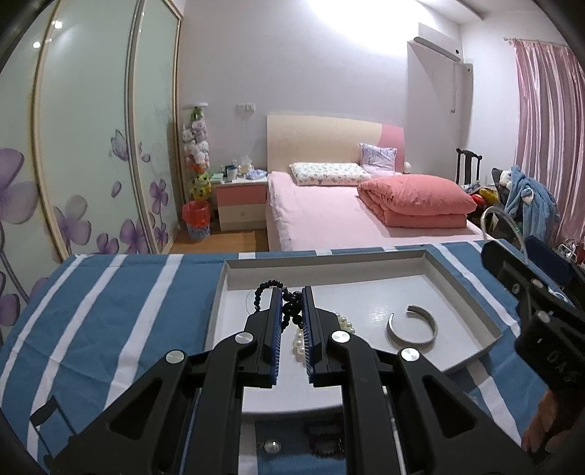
[request] From where this photo was taken, how far away is the shallow white rectangular tray at pixel 438,298? Use m.
[reply] About 0.3m
[request] Where along the depth axis is the blue-and-white striped cloth at pixel 109,310, counting from the camera? Use m.
[reply] About 0.2m
[request] What is the distance between the camera and the spot at pixel 162,220? Use m.
[reply] About 1.6m
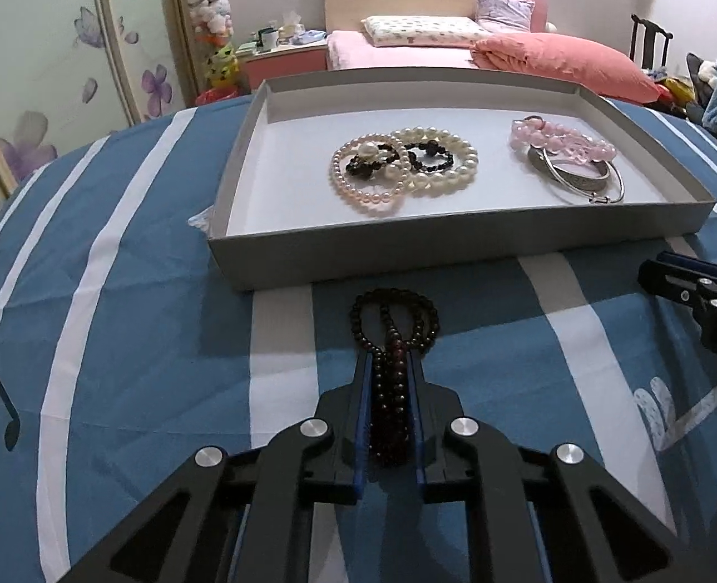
[request] From where this photo was taken, how far away is the spot at pixel 288,195? Use m.
[reply] About 0.2m
[request] Where along the depth axis is the spot at pixel 256,223, counting from the camera? Use m.
[reply] About 0.2m
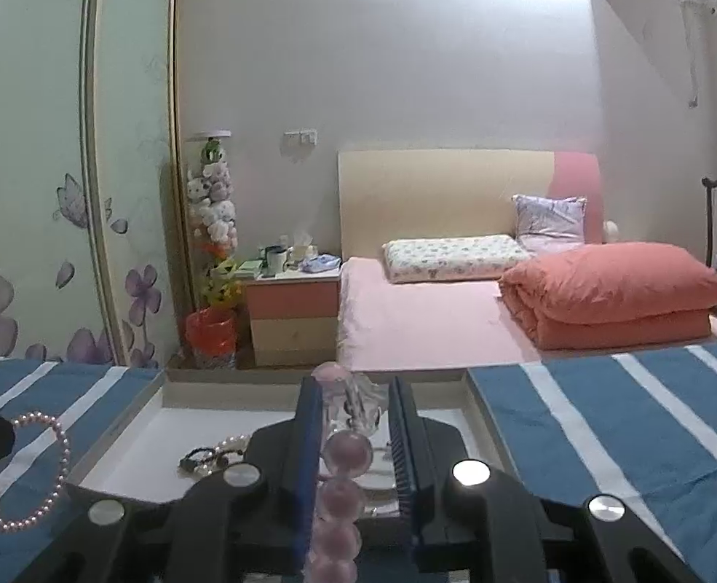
[request] From where this photo was taken, how far away is the spot at pixel 437,17? Use m.
[reply] About 2.1m
[request] Where along the depth axis is the spot at pixel 25,281, counting from the camera? Use m.
[reply] About 1.1m
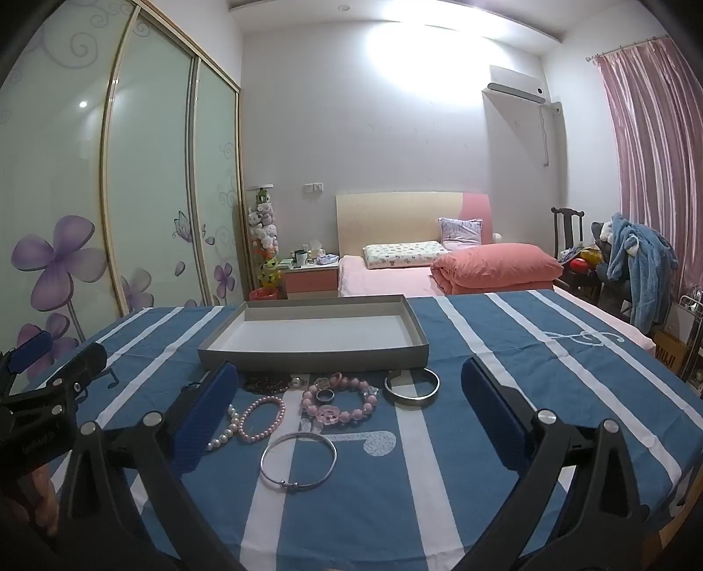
[request] From where this photo was taken, how far away is the wide silver cuff at pixel 412,388? Use m.
[reply] About 0.3m
[request] Where along the depth axis is the empty grey box at pixel 316,332, counting from the camera? Use m.
[reply] About 0.5m
